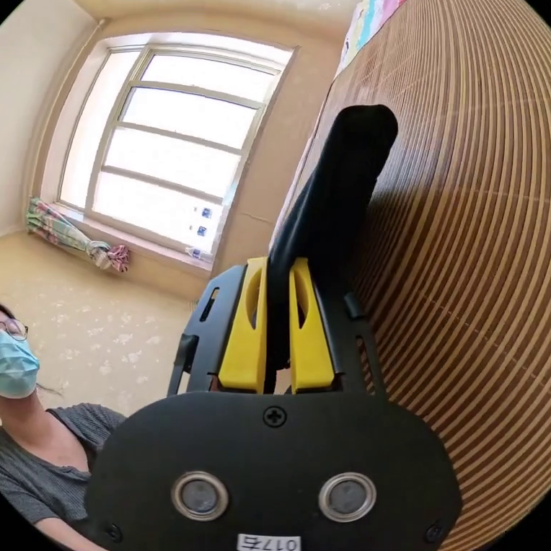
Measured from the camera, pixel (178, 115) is 3.9 ft away.
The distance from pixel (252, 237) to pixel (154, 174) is 3.2 ft.
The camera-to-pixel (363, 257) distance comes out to 0.8 ft.
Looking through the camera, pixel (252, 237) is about 4.7 ft away.
